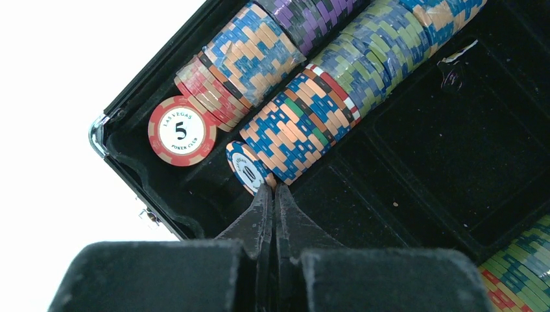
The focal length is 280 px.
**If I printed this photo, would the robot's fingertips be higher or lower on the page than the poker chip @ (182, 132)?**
Lower

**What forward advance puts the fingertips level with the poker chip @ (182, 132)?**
Approximately 2.9 centimetres

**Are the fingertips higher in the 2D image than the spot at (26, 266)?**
Yes

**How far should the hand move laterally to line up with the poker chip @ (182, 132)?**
Left: 5.2 centimetres

